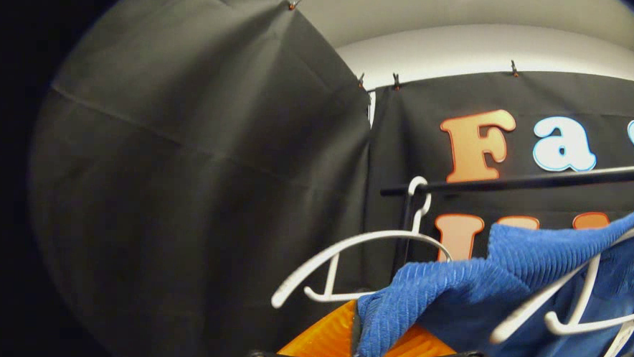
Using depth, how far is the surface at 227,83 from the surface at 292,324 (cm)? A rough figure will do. 68
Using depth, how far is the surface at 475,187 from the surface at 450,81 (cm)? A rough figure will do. 79
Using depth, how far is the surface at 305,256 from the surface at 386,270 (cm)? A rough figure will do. 31
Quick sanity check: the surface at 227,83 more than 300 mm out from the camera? Yes.
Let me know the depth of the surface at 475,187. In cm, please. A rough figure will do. 22
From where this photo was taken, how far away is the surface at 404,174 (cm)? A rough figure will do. 78
